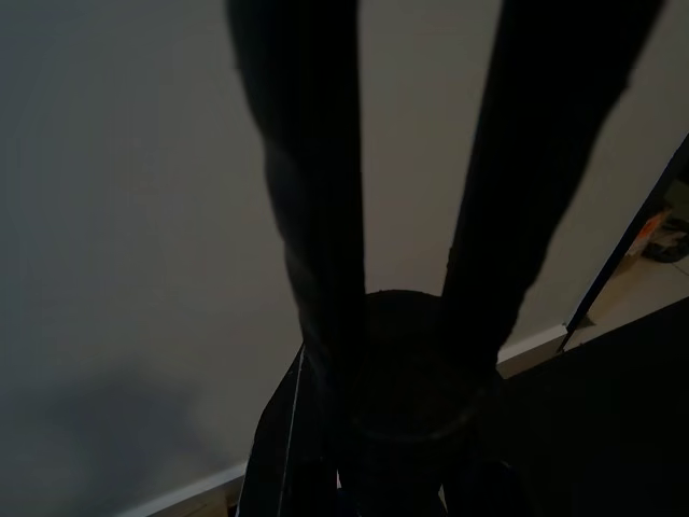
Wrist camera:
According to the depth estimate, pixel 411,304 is 7.0 cm from the camera.
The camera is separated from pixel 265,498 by 6.3 cm.
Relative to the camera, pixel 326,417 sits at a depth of 6.6 cm.
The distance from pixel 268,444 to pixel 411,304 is 3.3 cm.
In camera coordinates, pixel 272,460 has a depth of 6.7 cm.
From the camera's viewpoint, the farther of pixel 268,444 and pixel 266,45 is pixel 268,444.
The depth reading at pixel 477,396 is 6.1 cm.
